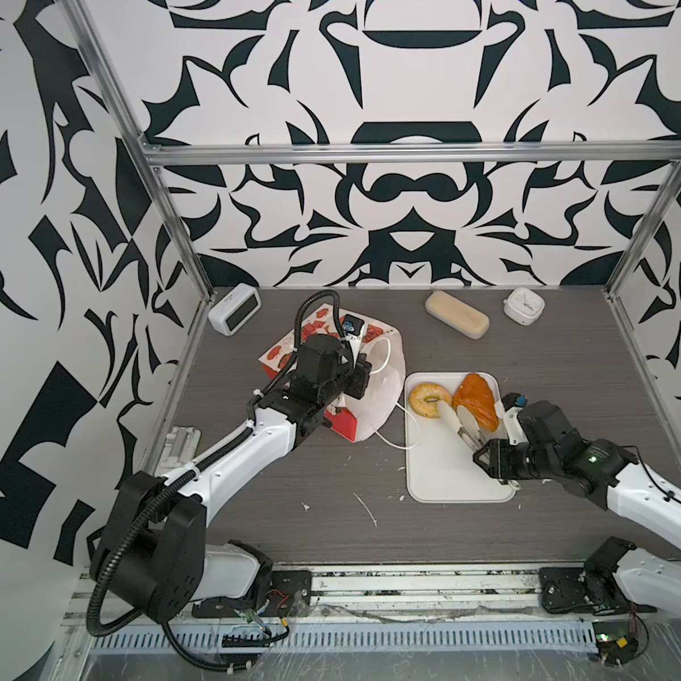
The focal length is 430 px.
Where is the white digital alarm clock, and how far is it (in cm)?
(241, 305), 110.0 cm
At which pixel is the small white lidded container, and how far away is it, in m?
(522, 305), 1.153 m
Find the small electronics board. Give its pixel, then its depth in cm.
(617, 643), 71.0 cm
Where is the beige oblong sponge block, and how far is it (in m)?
(457, 314), 1.127 m
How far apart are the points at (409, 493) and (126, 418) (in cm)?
61.1
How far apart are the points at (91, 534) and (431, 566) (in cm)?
63.5
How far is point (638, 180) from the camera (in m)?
1.016
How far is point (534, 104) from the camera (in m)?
0.890
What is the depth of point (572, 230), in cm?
114.2
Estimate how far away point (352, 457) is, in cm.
91.5
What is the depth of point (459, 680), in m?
0.676
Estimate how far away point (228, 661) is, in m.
0.685
